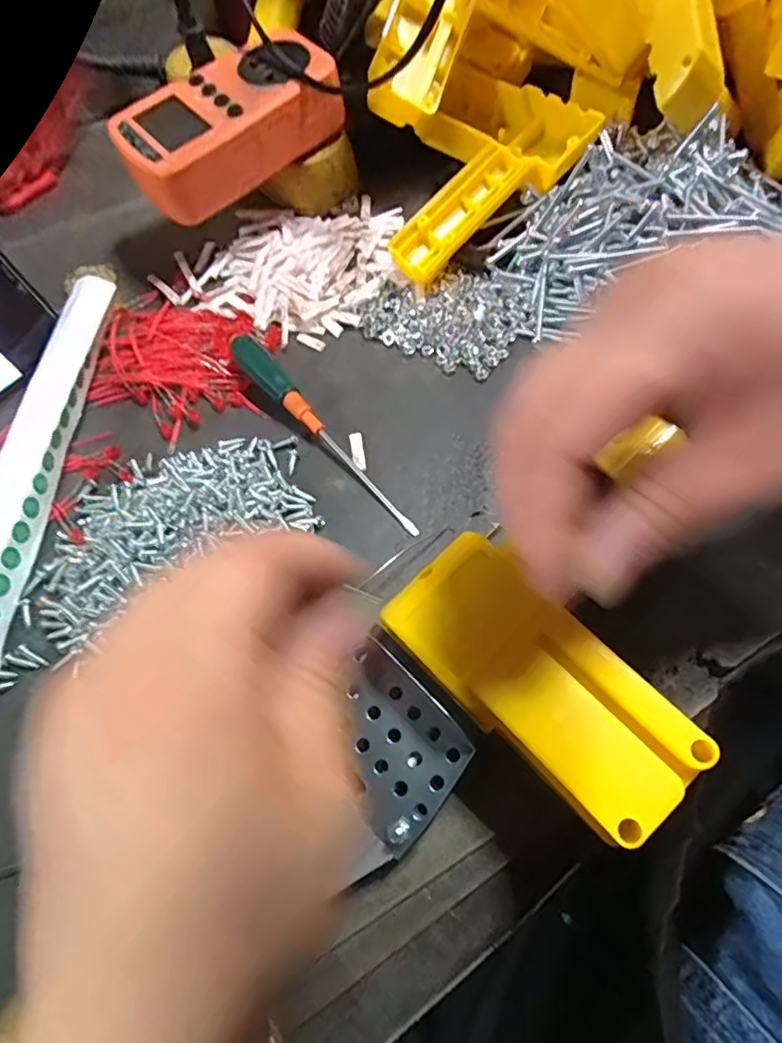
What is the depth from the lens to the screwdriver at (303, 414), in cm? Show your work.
Edges: (233, 337), (413, 536)
Real size across the view ≈ 13.8 cm
Size in the image = √((413 − 233)² + (536 − 337)²) = 268 px
Focal length ≈ 550 px
Depth = focal length × real size ÷ size in the image = 550 × 13.8 ÷ 268 = 28.3 cm
